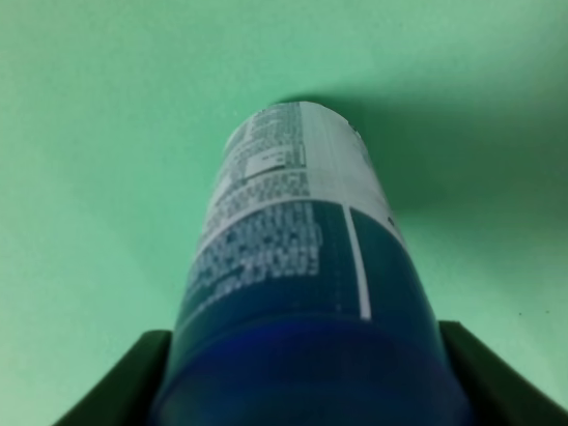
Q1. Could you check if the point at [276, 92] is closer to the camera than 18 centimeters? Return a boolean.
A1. False

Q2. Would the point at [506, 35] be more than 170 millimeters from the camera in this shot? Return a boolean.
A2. True

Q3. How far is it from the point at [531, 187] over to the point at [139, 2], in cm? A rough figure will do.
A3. About 15 centimeters.

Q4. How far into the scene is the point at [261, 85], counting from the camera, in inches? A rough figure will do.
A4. About 9 inches.

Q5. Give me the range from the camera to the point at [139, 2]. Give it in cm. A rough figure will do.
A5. About 21 centimeters.

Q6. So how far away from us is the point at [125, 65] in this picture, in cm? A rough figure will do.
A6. About 22 centimeters.

